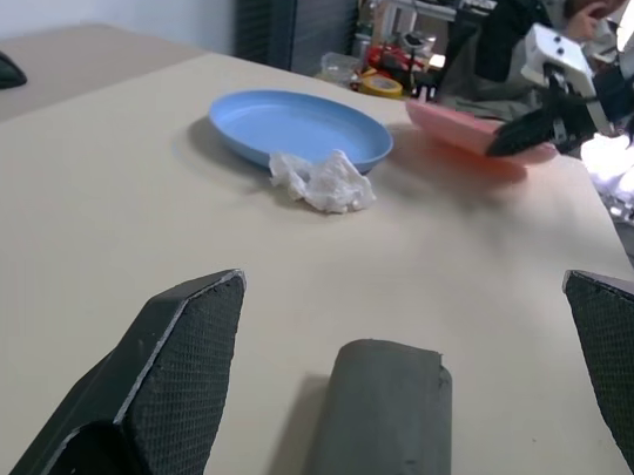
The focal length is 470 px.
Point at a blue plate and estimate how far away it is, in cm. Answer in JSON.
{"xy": [258, 122], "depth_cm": 51.0}
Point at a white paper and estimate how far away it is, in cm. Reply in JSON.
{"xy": [331, 184], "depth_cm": 38.6}
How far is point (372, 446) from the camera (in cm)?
18.8
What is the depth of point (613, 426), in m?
0.082
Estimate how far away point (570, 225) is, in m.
0.466
